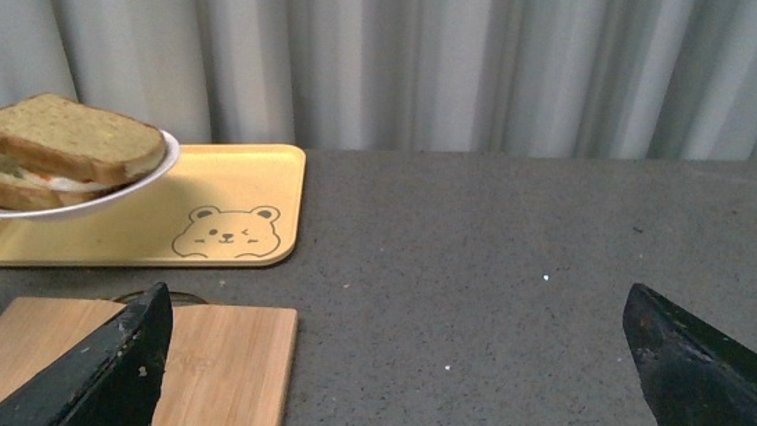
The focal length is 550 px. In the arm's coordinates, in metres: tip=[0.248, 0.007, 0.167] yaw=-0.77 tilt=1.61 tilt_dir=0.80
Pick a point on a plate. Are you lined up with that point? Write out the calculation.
Plate: at (78, 209)
Spot straight below the gripper: below the image
Error right in the image ≈ -0.213 m
Error up in the image ≈ 0.276 m
Image right, in the arm's axes = (cos(yaw), sin(yaw)) = (cos(-0.77), sin(-0.77)) = (0.718, -0.696)
Image up, in the arm's axes = (-sin(yaw), cos(yaw)) = (0.696, 0.718)
Move = error right × image right + error up × image up = -0.213 × (0.718, -0.696) + 0.276 × (0.696, 0.718) = (0.039, 0.346) m
New position = tip + move = (0.248, 0.007) + (0.039, 0.346) = (0.287, 0.353) m
Length of the move = √(0.039² + 0.346²) = 0.348 m
Lined up (within 0.02 m)? 0.348 ≥ 0.02, so no
